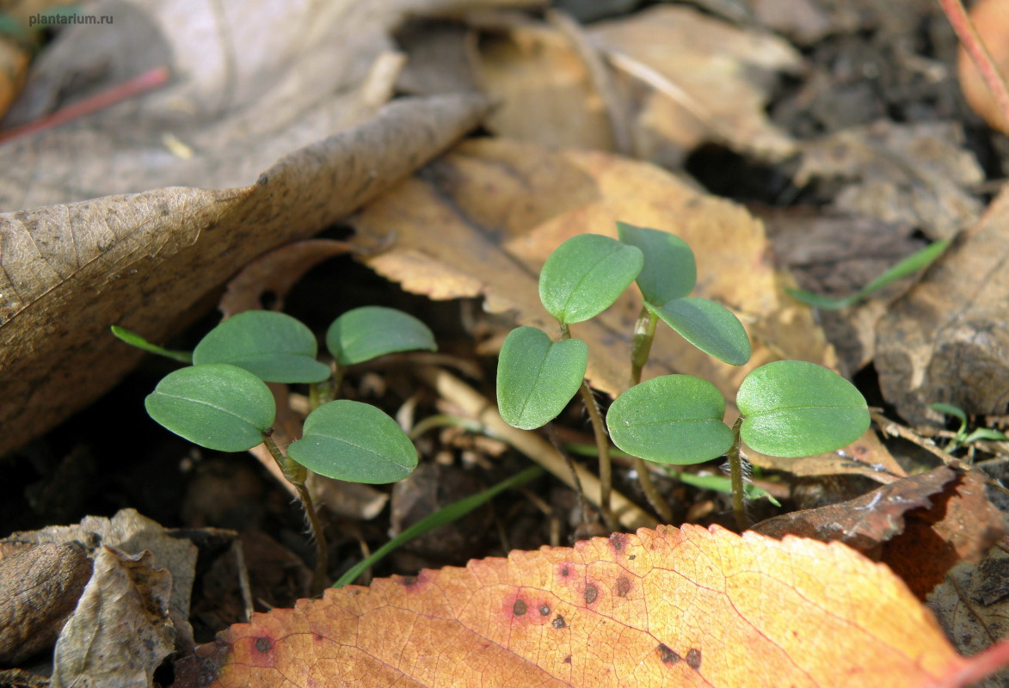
Camera distance of the decaying leaf fragment at (606, 623), in inches? A rough figure will do. Answer: 3 inches
depth of the thin green stem at (636, 371)
(Unit: inches) A rough figure will do. Answer: 3 inches
Which is farther from the spot the photo was taken from, the green grass blade at (438, 520) or the crumpled beige leaf at (565, 204)? Answer: the crumpled beige leaf
